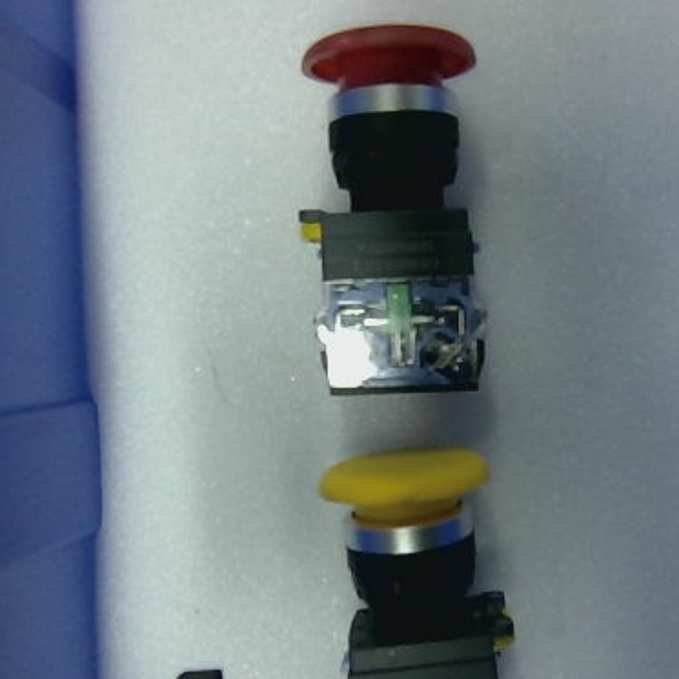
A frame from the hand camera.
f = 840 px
Operator: How much does the red-capped button measure along its longest side in m? Leave out the unit.
Robot: 0.036
Operator: How much jaw opening does the red-capped button require in m? Leave out the unit.
Robot: 0.011
Operator: Estimate the distance between the camera and the red-capped button. Measure in m. Leave out the unit.
Robot: 0.175
